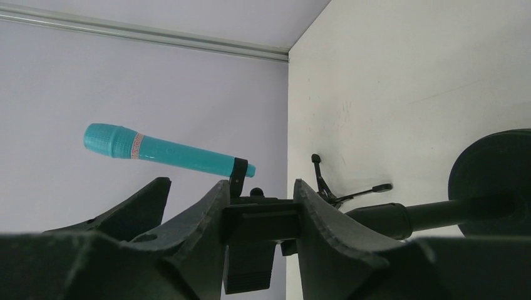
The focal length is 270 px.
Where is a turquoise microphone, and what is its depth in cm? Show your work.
Location: (113, 140)
Edges: (84, 135), (234, 165)
Apparent size = sqrt((234 - 84)^2 + (165 - 135)^2) = 153 px
True size ≈ 20.2 cm
Distance = focal length * true size / apparent size = 270 * 20.2 / 153 = 35.6 cm
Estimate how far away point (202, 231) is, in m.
0.078
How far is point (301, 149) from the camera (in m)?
0.628
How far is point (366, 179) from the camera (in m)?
0.395
